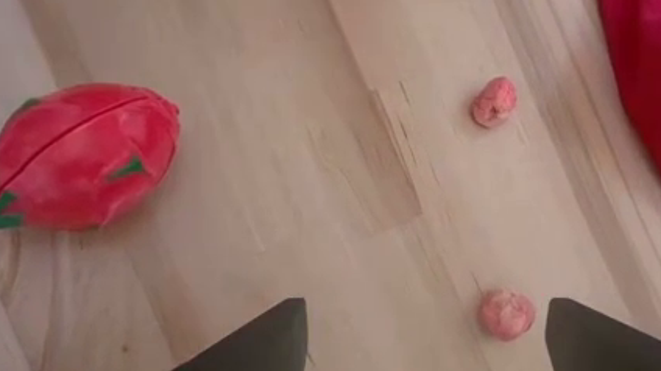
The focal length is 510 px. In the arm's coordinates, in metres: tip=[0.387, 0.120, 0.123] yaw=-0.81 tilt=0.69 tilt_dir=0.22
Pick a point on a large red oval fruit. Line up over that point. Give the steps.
Large red oval fruit: at (84, 148)
Where the gripper would land: (291, 328)
Gap right in the picture ≈ -0.085 m
Gap up in the picture ≈ 0.056 m
Picture right, in the arm's axes = (cos(yaw), sin(yaw)) = (cos(-0.81), sin(-0.81)) = (0.689, -0.724)
Picture up, in the arm's axes = (-sin(yaw), cos(yaw)) = (0.724, 0.689)
Move = gap right · picture right + gap up · picture up = -0.085 · (0.689, -0.724) + 0.056 · (0.724, 0.689) = (-0.018, 0.100) m
Goal = tip + move = (0.387, 0.120) + (-0.018, 0.100) = (0.369, 0.220) m
Distance to move = √((-0.018)² + 0.100²) = 0.102 m
Lined up before the move (within 0.02 m)? 0.102 ≥ 0.02, so no
